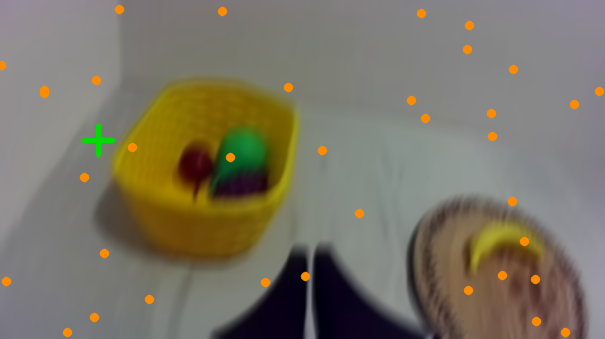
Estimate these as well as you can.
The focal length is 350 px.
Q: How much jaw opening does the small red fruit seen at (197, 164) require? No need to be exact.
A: 5 cm
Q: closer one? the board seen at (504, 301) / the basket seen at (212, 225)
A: the basket
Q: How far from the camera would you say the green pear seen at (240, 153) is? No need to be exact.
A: 43 cm
